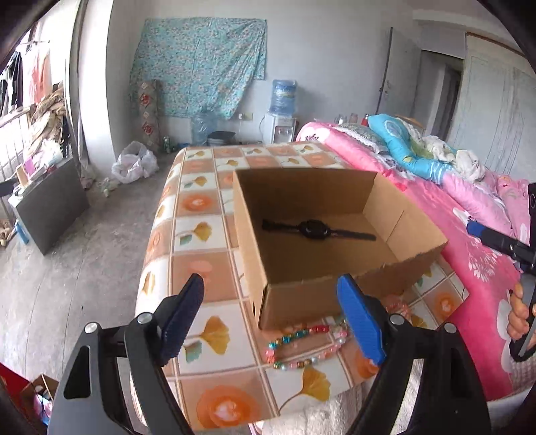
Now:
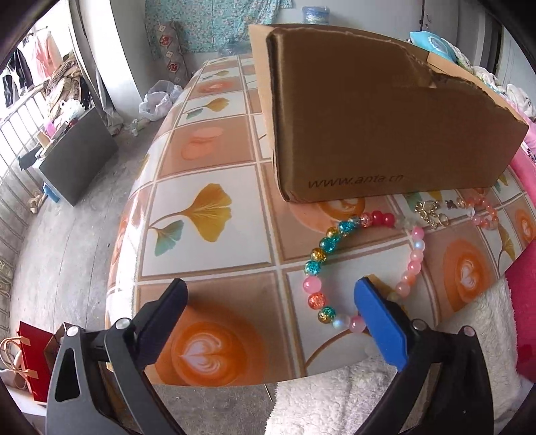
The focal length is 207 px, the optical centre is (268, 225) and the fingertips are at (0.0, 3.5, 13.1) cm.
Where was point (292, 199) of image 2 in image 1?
[264, 329]
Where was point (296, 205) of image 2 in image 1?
[265, 331]
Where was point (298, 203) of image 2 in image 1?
[266, 330]
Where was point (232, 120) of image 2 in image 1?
[217, 256]
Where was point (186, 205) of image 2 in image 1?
[200, 330]
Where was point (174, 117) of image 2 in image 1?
[167, 236]
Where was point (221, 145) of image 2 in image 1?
[213, 280]
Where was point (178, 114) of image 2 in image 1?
[171, 235]
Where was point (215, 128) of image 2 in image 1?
[205, 262]
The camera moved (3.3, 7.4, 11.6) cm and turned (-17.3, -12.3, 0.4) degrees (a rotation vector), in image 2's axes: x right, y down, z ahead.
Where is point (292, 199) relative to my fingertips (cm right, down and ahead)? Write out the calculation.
In image 1: (264, 329)
Lens distortion: too large to triangulate
Depth by eye ≈ 14.5 cm
Right of the camera = (x − centre x) × depth / focal length = (292 − 268) × 14.5 / 207 = 1.7 cm
Down from the camera = (y − centre y) × depth / focal length = (199 − 225) × 14.5 / 207 = -1.8 cm
From the fingertips = (right, down, depth) − fingertips = (1.7, -1.8, 14.5) − (0.0, 3.5, 13.1) = (1.7, -5.3, 1.4) cm
Between the fingers? no
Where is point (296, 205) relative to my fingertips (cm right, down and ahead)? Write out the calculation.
In image 1: (265, 331)
Lens distortion: too large to triangulate
Depth by eye ≈ 15.0 cm
Right of the camera = (x − centre x) × depth / focal length = (296 − 268) × 15.0 / 207 = 2.0 cm
Down from the camera = (y − centre y) × depth / focal length = (205 − 225) × 15.0 / 207 = -1.4 cm
From the fingertips = (right, down, depth) − fingertips = (2.0, -1.4, 15.0) − (0.0, 3.5, 13.1) = (2.0, -4.9, 1.9) cm
Between the fingers? no
